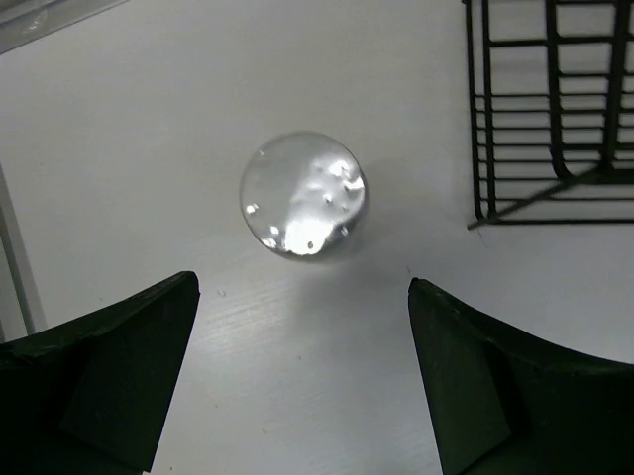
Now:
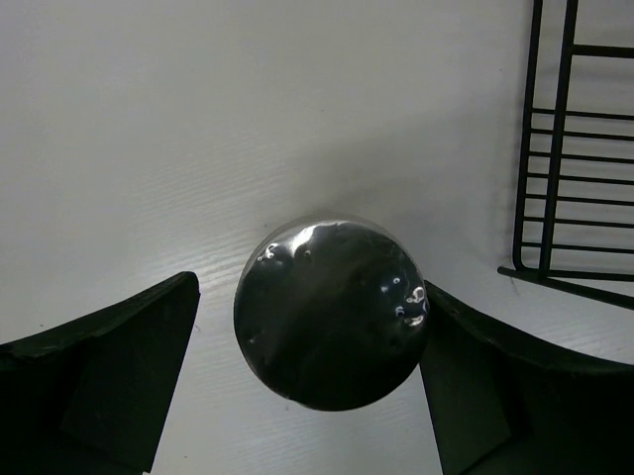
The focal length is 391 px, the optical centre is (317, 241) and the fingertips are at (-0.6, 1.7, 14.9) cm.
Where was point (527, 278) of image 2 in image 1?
[488, 223]
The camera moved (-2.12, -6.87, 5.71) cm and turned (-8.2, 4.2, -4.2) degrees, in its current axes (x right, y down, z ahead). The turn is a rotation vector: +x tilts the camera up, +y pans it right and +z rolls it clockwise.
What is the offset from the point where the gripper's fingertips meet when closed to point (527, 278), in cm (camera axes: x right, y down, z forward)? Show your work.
In image 1: (488, 223)
Lens distortion: small
Without the rotation = (488, 223) rotated by (8.2, -4.2, 4.2) degrees = (460, 179)
Disparity in y = 179 - 278 = -99 px
Pixels from centre = 179 - 241 = -62 px
Depth = (focal length * move down - pixels from centre * move ahead) / disparity = (391 * (-6.87) - (-62) * 5.71) / (-99) = (-2686.17 - (-354.02)) / (-99) = -2332.15 / (-99) = 23.6 cm
Right of the camera: about 12.9 cm
Down from the camera: about 2.3 cm
Offset = (right, down, depth) - fingertips = (12.9, 2.3, 23.6) - (-0.6, 1.7, 14.9) = (13.5, 0.6, 8.7) cm
Between the fingers? no
